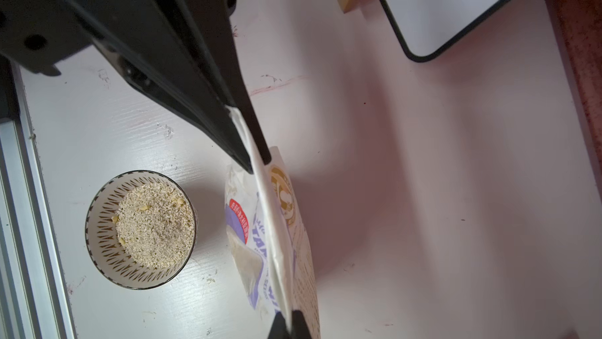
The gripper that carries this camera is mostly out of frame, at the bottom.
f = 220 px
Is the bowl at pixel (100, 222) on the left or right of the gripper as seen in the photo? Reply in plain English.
The side of the gripper that the bowl at pixel (100, 222) is on is the left.
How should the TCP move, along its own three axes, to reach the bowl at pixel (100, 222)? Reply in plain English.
The fingertips will meet the bowl at pixel (100, 222) after a gripper-frame move of 20.0 centimeters to the left, 4.2 centimeters down and 13.8 centimeters forward.
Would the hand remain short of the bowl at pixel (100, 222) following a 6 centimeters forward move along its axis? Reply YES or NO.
YES
